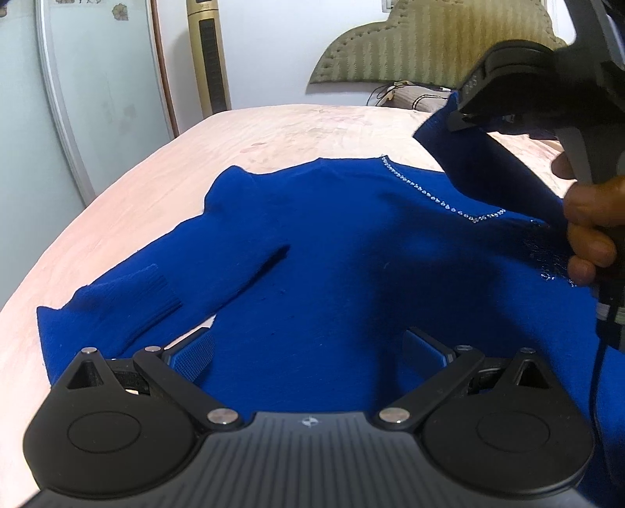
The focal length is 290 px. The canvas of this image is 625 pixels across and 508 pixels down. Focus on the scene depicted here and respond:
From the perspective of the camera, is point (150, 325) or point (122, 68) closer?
point (150, 325)

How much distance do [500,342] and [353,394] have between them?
107 millimetres

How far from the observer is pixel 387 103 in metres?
1.210

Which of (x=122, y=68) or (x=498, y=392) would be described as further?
(x=122, y=68)

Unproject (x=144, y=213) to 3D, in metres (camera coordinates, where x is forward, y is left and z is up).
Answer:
(0.301, 0.197, 0.055)

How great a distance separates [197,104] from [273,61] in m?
0.455

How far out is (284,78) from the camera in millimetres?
1247

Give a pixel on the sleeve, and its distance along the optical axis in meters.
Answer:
[488,164], 0.198 meters

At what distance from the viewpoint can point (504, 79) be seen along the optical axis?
0.099m

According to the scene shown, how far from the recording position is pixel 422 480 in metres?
0.039

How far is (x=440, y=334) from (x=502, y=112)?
149 millimetres

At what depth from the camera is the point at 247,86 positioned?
1.264m

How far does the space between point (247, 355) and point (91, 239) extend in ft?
0.842

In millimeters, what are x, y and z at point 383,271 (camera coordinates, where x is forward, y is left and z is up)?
(215, -54, -9)

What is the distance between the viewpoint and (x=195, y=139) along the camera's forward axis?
50.6 centimetres

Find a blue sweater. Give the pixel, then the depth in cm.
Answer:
(332,250), 23.3 cm

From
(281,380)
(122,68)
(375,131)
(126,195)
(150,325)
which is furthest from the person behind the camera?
(122,68)

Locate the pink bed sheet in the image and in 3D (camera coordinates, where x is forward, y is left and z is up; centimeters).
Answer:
(274, 133), at (49.2, 6.7, 23.0)

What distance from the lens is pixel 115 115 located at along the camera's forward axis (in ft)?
2.690

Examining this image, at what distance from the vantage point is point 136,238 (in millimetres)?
262
